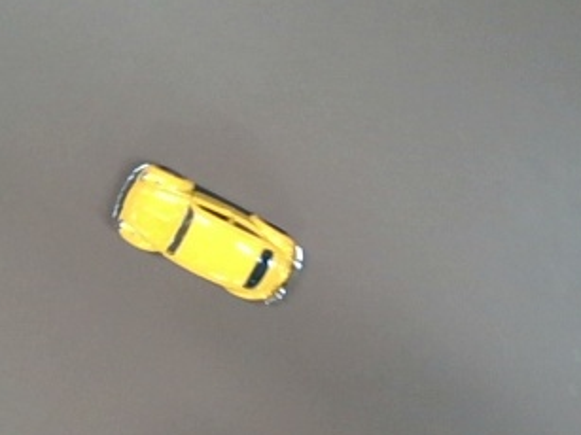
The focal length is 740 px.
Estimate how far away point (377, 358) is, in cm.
45.4
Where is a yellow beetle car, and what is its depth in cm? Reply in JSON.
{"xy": [167, 216], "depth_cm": 40.7}
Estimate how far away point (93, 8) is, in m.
0.407
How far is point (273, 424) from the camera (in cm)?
47.2
